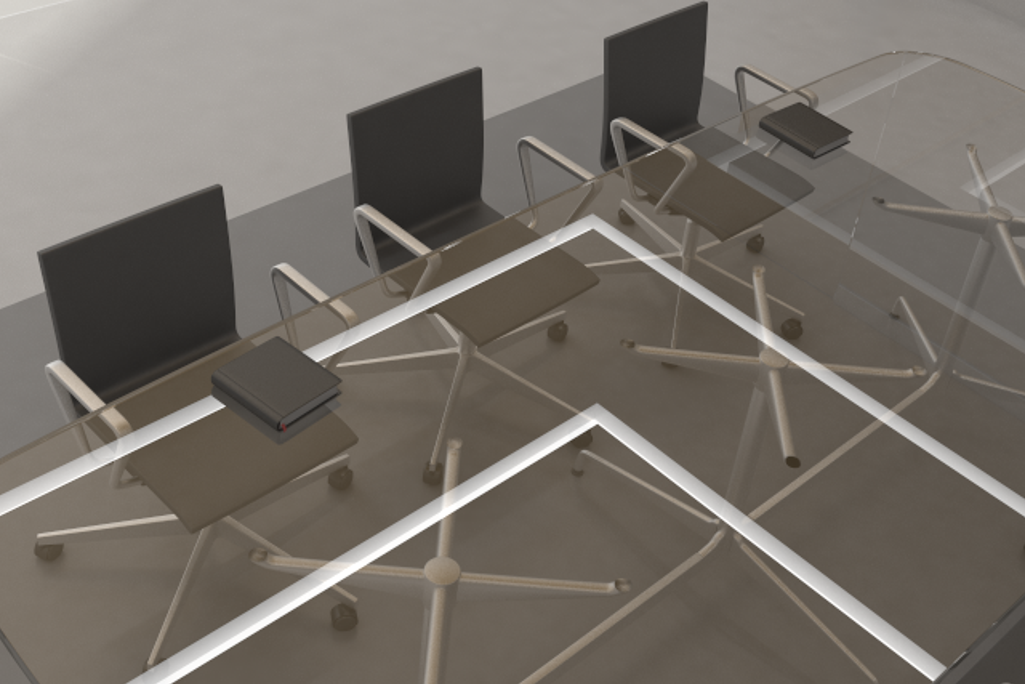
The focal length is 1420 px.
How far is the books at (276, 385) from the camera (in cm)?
265.5
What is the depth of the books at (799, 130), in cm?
365.8
